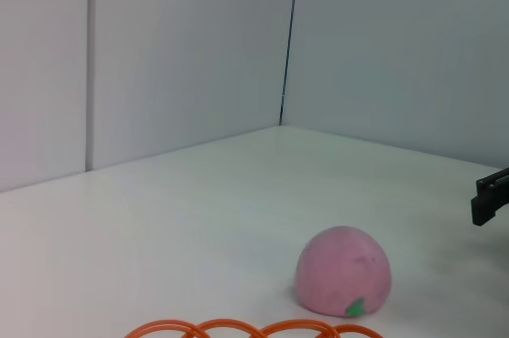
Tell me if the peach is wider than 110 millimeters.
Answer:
No.
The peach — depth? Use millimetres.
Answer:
The peach sits about 371 millimeters away.
